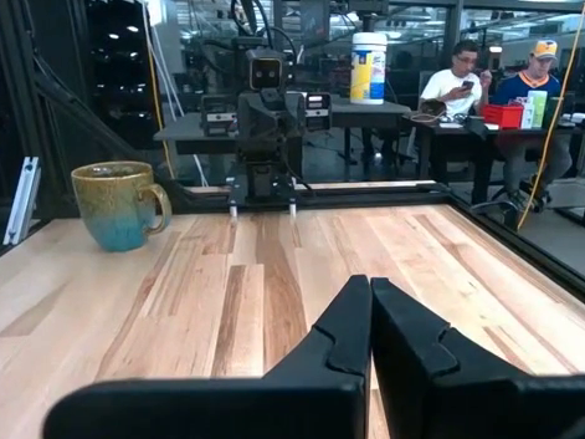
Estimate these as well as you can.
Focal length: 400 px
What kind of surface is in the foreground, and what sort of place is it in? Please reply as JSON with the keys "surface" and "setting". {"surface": "light wooden tabletop with darker strips", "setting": "indoor lab or workshop"}
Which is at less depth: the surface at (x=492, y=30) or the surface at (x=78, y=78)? the surface at (x=78, y=78)
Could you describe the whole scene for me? A wooden table with a dark frame around it fills the foreground, with a black gripper at the bottom and a brown and teal mug on the left. At the far edge stands a black robotic device, and behind it a white, yellow and blue container sits on a grey table. In the background on the right, two people are seated, one in a white shirt looking at a phone and the other wearing a yellow cap.
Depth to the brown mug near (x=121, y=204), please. about 1.8 feet
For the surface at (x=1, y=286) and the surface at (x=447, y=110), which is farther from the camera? the surface at (x=447, y=110)
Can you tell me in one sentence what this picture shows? A dark gripper reaches over a striped wooden tabletop with a ceramic mug on it, while two people sit in a workshop-like room behind.
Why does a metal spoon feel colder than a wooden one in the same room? Metal conducts heat away from your hand faster than wood does.
